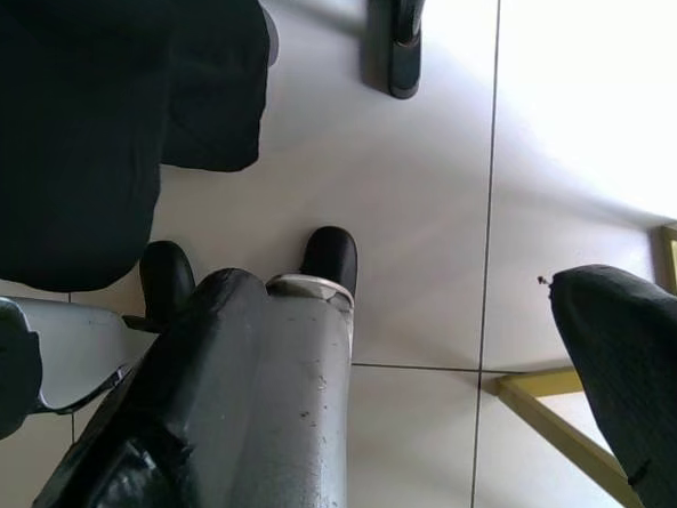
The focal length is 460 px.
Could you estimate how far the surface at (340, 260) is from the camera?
60.3 cm

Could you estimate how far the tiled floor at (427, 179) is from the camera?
62.1 cm

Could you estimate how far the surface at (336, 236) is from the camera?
61.9 cm

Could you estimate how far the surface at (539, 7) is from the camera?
57.2 cm

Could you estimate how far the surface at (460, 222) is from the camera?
62.6 cm

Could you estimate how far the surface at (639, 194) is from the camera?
61.3 cm

